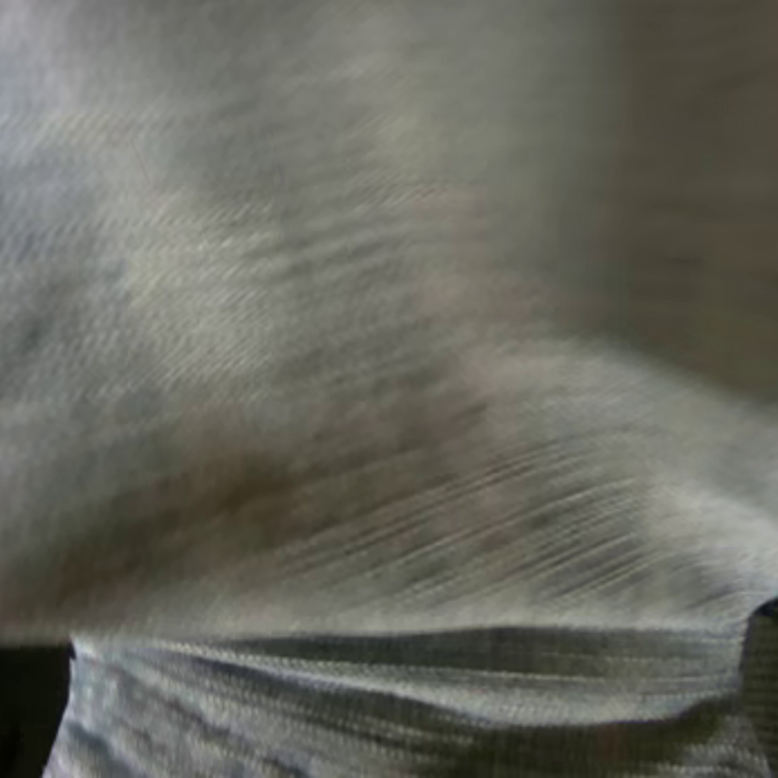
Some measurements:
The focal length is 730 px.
Measured at the fingertips, my distance to the light blue faded denim shorts at pixel (415, 308) is 1.7 in.
